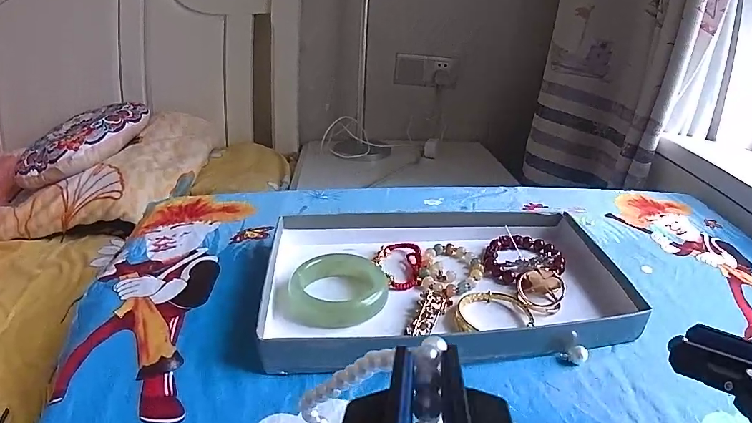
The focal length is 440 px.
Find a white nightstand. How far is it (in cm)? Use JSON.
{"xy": [458, 164], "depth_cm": 108.6}
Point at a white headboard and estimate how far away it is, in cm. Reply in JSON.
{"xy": [97, 16], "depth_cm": 82.3}
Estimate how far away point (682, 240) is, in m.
0.50
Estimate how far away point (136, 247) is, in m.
0.38
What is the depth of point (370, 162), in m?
1.05
